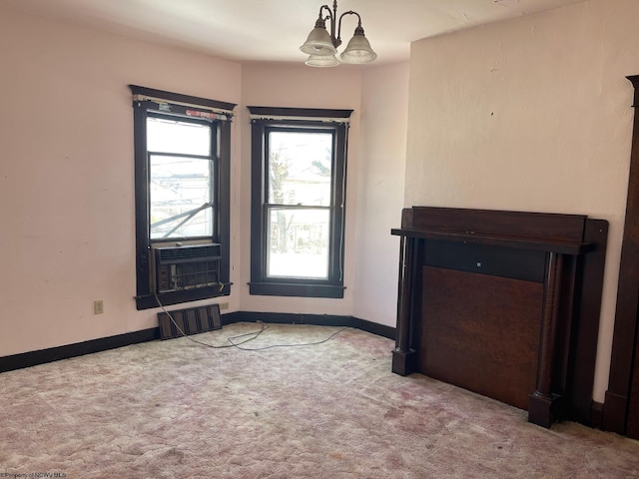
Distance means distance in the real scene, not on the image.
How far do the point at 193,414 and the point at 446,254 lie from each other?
6.55 ft

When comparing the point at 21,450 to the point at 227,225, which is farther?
the point at 227,225

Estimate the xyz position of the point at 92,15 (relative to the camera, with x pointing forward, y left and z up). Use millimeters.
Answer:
(3312, 1620, 1599)

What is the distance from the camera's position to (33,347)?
345 cm

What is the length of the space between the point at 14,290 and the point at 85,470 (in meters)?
1.74

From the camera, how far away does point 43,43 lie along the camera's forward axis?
132 inches

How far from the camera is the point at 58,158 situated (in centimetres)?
348

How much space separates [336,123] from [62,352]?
3.08 m

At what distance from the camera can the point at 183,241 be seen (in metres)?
4.34

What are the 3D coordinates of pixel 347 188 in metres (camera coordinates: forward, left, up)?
(4.58, -0.28, 0.51)

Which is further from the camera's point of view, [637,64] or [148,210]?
[148,210]

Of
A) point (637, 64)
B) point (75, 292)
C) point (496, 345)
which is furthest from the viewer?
point (75, 292)

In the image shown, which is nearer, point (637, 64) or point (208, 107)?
point (637, 64)

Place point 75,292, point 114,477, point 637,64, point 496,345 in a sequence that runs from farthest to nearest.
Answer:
1. point 75,292
2. point 496,345
3. point 637,64
4. point 114,477

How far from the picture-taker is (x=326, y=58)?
2812 mm

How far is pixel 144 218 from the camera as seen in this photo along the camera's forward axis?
4.00 metres

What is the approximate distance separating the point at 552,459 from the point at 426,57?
277cm

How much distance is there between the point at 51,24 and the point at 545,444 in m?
4.28

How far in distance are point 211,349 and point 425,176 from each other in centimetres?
226

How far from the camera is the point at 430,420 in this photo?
2801 mm

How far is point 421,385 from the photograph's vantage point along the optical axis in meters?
3.31

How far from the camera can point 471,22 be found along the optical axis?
3.14 meters

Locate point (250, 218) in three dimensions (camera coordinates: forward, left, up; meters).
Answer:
(4.65, 0.70, 0.22)
